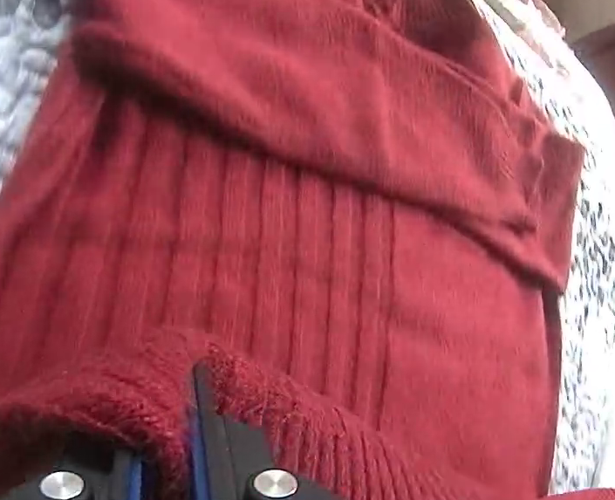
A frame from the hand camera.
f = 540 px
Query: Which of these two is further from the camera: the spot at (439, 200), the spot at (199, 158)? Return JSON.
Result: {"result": "spot at (439, 200)"}
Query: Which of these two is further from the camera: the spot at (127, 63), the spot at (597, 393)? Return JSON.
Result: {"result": "spot at (597, 393)"}
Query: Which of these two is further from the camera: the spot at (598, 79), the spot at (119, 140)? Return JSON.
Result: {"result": "spot at (598, 79)"}
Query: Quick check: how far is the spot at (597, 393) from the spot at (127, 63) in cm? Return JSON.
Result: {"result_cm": 62.9}
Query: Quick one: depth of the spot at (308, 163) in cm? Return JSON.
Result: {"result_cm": 27.3}
